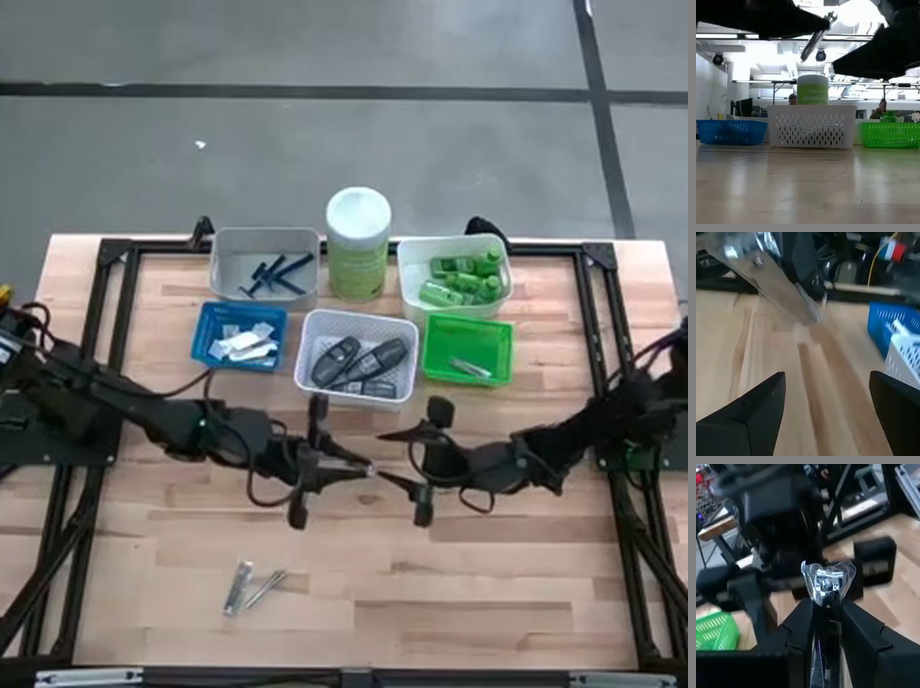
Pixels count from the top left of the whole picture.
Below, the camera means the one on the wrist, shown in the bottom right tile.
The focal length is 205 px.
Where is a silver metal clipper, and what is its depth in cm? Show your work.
Position in the image: (825, 582)
Opposite edges: (828, 566), (828, 606)
Apparent span = 606 − 566 = 40 px
Physical span ≈ 2.1 cm
Depth = focal length × physical span ÷ apparent span = 205 × 2.1 ÷ 40 = 10.8 cm
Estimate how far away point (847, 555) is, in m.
0.479
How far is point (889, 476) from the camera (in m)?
0.490
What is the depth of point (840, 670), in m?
0.098
